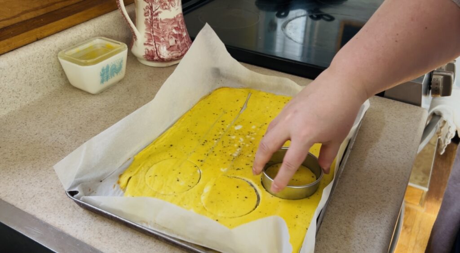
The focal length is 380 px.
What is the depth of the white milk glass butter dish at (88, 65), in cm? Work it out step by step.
Opposite edges: (57, 56), (127, 56)
Real span ≈ 14.4 cm
Span in pixels = 127 - 57 = 70 px
Distance from the camera = focal length × real span / span in pixels = 380 × 14.4 / 70 = 78.2 cm
